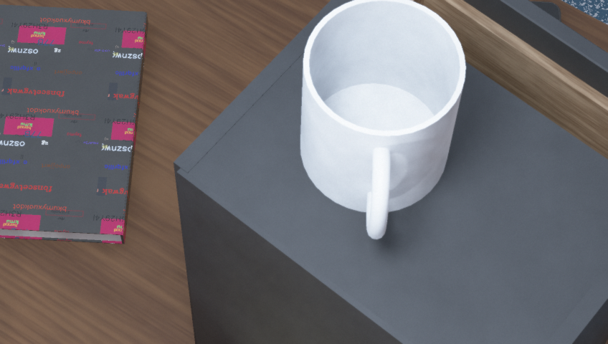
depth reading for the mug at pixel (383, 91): 95.7 centimeters.
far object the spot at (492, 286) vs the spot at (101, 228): The spot at (101, 228).
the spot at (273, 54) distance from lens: 134.9 centimeters.
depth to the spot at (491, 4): 102.2 centimeters.
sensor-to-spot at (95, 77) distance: 131.4 centimeters.
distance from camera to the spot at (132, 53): 132.5 centimeters.
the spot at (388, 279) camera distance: 90.5 centimeters.
